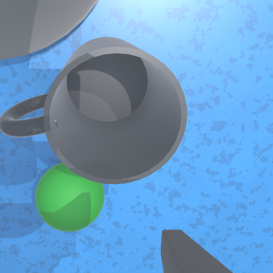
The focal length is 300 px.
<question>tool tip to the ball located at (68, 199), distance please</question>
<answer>I estimate 12.4 centimetres.</answer>
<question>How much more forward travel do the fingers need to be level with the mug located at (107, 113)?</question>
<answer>That'd be 16.1 centimetres.</answer>
